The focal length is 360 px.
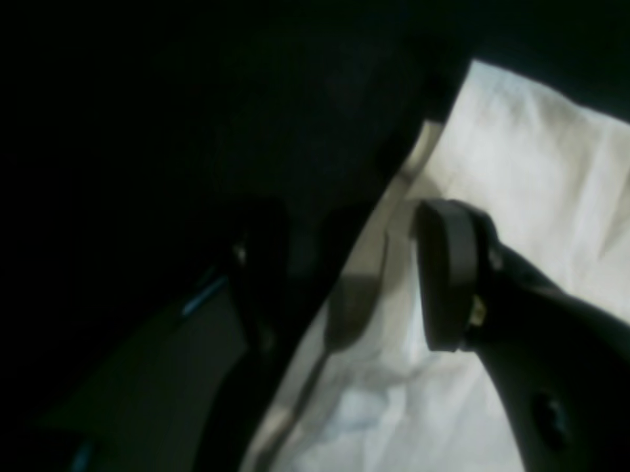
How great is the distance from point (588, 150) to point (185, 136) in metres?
0.146

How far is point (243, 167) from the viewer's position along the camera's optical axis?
118 mm

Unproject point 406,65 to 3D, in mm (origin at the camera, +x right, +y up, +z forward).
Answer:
(31, 58, 118)

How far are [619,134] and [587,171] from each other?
21 millimetres

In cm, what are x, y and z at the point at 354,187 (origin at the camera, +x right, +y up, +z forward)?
(1.4, 1.6, 12.1)

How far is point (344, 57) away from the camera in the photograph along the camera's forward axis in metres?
0.117

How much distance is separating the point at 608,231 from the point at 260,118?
5.51 inches

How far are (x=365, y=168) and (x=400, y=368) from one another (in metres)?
0.072

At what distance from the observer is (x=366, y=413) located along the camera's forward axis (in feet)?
0.409

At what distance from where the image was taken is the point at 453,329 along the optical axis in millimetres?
82

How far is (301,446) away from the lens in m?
0.122

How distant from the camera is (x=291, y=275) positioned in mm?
121

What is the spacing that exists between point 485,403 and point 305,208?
0.328 feet

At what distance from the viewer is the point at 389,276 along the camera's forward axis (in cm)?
12.2

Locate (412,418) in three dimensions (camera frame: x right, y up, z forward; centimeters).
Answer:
(3.6, -6.7, 12.6)

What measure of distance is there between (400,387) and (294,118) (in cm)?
10.0

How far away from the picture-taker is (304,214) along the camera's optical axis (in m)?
0.120

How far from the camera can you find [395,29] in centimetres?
11.7
